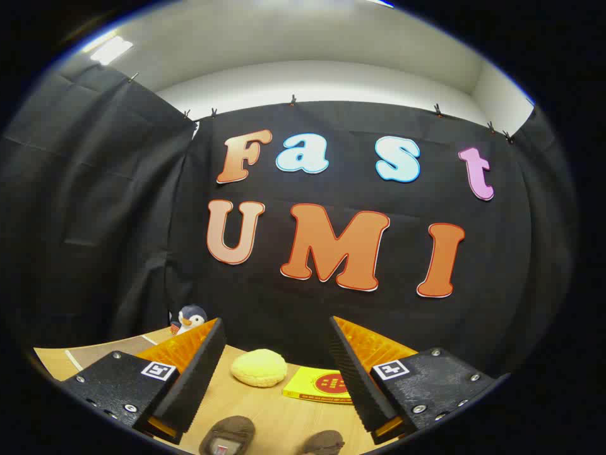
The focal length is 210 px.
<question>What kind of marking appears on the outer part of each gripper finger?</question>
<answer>A square black-and-white fiducial-style marker</answer>
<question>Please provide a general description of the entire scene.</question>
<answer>The photo shows a wide, rounded view of a space hung with black fabric, on which large colourful letters are displayed. Two black and orange gripper fingers extend into view over a light wooden-looking surface. On and around that surface are a penguin toy, a soft yellow object, a flat yellow package and a pair of brown shoes.</answer>
<question>Let me know the depth of the small penguin plush toy at x=189, y=319. Roughly is fine.</question>
<answer>54 cm.</answer>
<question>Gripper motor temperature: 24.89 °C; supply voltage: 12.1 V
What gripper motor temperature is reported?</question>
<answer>24.89 °C</answer>
<question>Let me know the depth of the spot at pixel x=422, y=277. Roughly is fine.</question>
<answer>63 cm.</answer>
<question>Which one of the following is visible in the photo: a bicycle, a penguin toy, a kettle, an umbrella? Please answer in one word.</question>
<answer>Penguin</answer>
